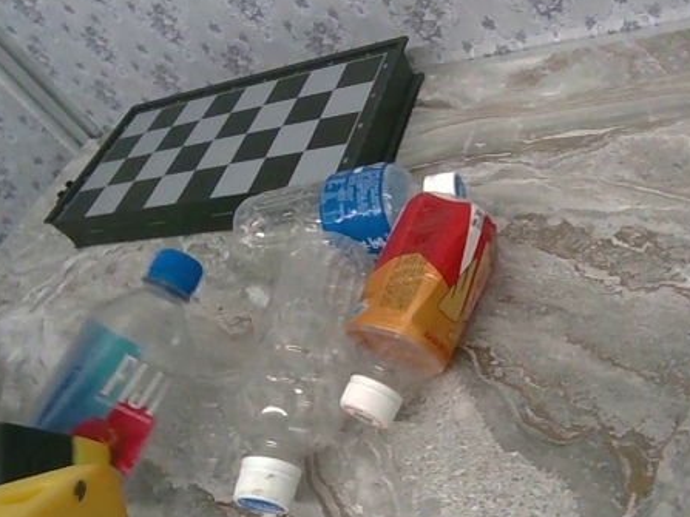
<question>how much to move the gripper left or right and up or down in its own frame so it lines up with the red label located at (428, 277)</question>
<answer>Right 0.7 centimetres, down 7.4 centimetres.</answer>
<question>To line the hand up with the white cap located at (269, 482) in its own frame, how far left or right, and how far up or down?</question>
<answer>Left 7.2 centimetres, down 15.4 centimetres.</answer>
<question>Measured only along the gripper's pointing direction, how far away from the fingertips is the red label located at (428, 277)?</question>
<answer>~22.0 centimetres.</answer>
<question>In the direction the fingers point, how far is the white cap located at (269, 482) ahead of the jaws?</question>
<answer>~15.3 centimetres.</answer>
